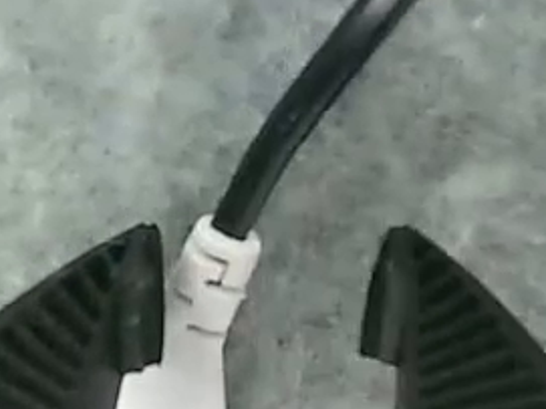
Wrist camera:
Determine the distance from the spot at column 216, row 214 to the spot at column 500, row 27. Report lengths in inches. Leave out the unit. 1.9
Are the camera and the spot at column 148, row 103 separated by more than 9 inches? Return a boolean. false
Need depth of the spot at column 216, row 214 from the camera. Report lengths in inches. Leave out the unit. 5.1
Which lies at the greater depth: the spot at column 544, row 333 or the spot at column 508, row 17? spot at column 544, row 333
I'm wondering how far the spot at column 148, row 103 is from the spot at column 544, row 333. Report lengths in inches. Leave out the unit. 3.0
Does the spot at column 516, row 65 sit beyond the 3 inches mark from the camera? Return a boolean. true
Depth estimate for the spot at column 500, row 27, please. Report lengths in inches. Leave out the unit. 5.2
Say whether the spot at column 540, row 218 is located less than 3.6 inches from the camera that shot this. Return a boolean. false
